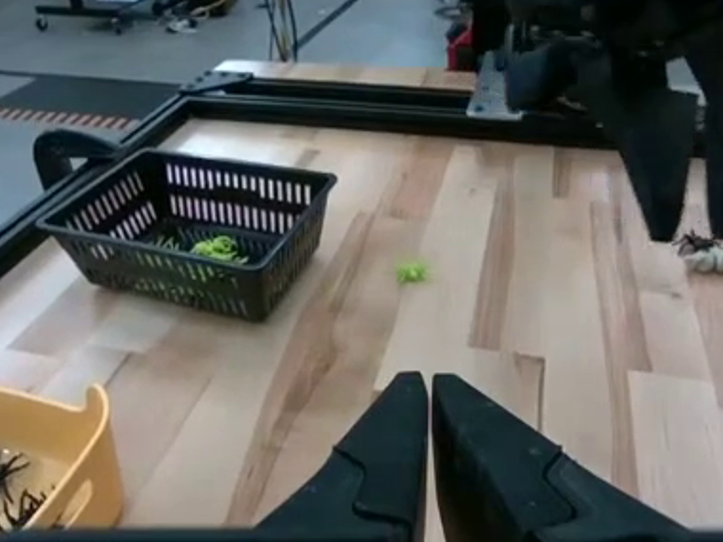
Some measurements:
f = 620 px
Q1. I'd like to know the width of the black basket. Answer in cm. No need to be exact.
A1. 16 cm or so.

Q2. How far do you reckon the small yellow-green plastic spider at 411,269 is from the black basket at 174,200? Answer in cm. No need to be exact.
A2. approx 19 cm

